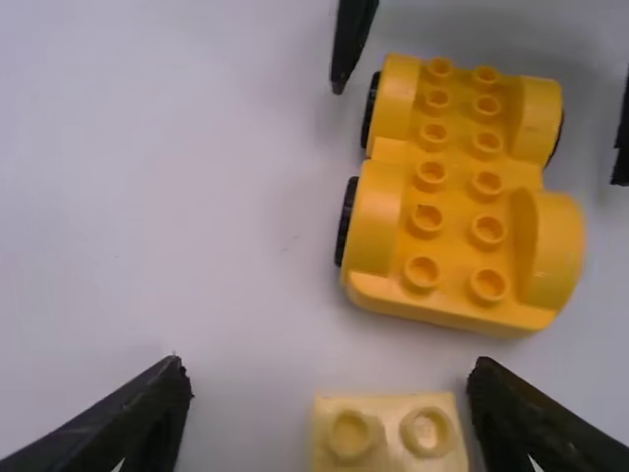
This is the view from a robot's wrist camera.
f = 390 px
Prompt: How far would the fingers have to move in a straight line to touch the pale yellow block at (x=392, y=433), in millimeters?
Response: 22 mm

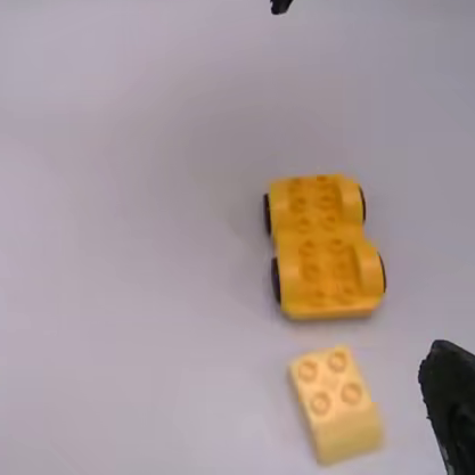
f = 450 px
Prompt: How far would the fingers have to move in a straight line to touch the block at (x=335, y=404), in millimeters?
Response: 145 mm

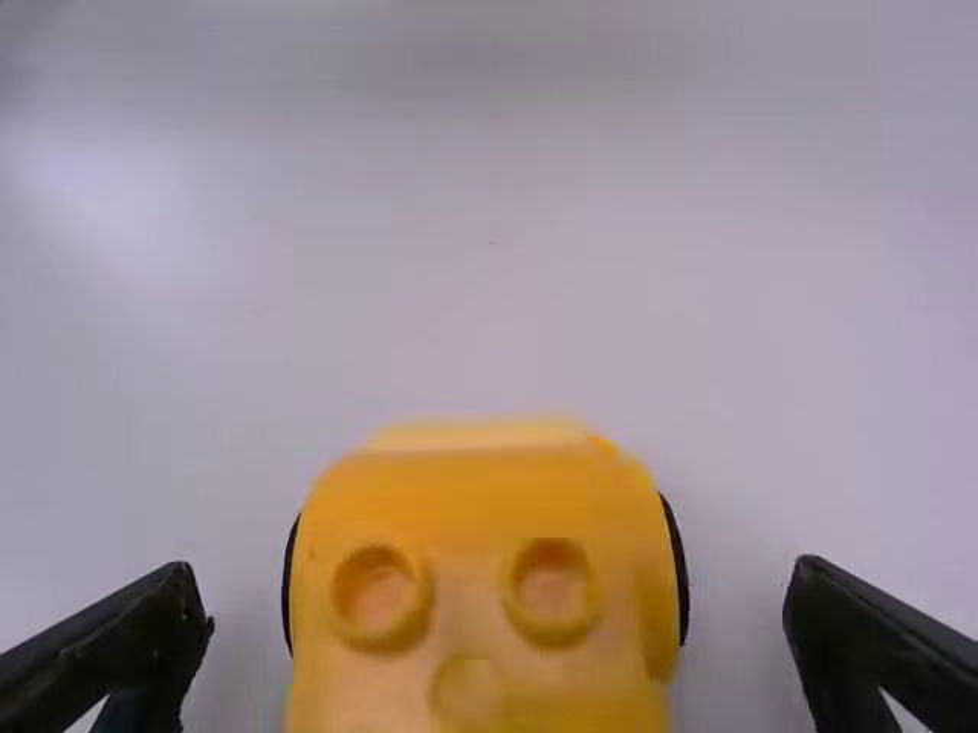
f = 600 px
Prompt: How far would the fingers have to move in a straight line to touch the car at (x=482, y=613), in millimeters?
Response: 20 mm

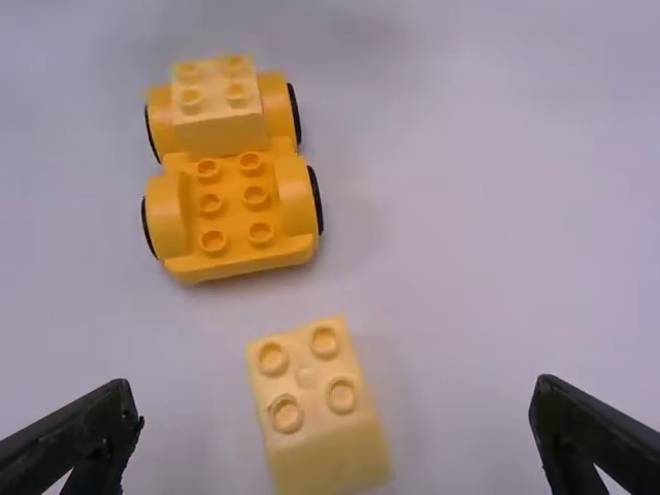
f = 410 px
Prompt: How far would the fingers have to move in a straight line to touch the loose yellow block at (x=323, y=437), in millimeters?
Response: 21 mm

